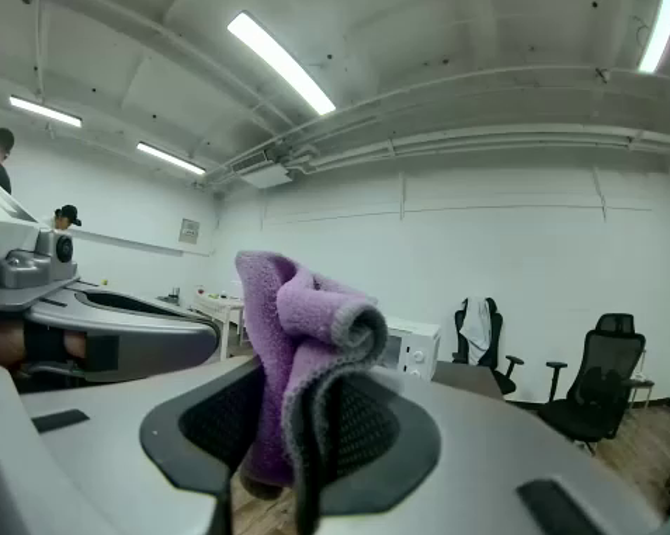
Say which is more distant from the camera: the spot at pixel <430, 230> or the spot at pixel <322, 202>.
The spot at pixel <322, 202>
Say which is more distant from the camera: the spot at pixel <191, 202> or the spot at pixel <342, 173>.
The spot at pixel <191, 202>
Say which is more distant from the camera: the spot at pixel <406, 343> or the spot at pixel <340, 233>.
The spot at pixel <340, 233>
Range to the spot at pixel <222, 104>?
226 cm
